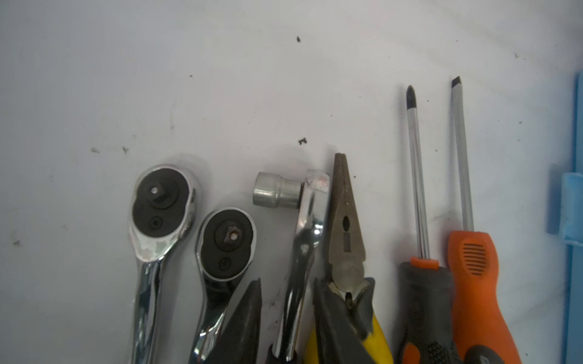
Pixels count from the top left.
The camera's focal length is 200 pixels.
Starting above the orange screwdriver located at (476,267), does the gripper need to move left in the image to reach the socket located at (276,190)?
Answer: Yes.
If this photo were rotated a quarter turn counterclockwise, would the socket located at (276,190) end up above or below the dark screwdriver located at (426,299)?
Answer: Below.
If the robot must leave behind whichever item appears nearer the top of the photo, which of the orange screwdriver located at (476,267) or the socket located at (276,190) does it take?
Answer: The orange screwdriver.
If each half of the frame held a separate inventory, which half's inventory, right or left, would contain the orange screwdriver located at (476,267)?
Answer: Right.
